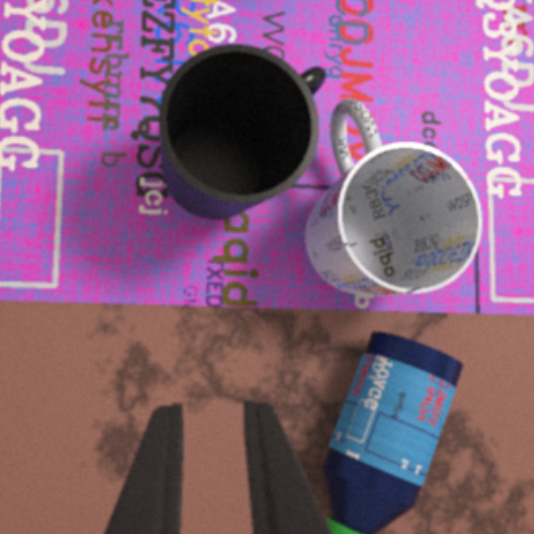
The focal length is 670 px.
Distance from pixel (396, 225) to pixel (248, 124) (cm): 12.2
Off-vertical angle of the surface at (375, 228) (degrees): 90
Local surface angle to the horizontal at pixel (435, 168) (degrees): 89
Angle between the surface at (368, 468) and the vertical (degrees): 61
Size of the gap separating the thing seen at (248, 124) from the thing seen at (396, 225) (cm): 1.4
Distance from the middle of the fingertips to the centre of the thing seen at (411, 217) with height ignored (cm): 16.8
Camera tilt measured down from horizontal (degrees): 76
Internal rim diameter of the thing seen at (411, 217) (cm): 8.1
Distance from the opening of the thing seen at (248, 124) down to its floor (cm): 9.3
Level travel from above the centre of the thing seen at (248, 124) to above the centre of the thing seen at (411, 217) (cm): 10.9
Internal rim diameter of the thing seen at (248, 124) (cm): 7.7
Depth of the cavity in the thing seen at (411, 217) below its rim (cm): 7.8
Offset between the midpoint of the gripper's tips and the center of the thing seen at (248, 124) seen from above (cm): 13.3
